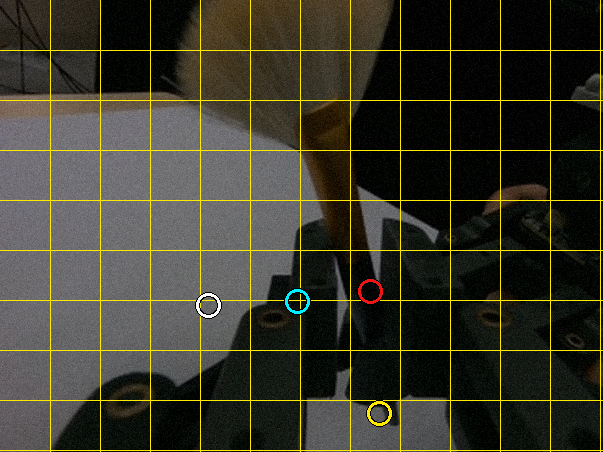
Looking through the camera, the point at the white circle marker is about 28.5 centimeters away.
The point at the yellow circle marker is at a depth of 25.2 centimeters.
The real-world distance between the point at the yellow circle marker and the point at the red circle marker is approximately 18.0 centimeters.
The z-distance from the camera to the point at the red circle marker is 10.6 centimeters.
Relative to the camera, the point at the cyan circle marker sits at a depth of 7.8 centimeters.
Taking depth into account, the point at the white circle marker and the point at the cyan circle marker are 22.0 centimeters apart.
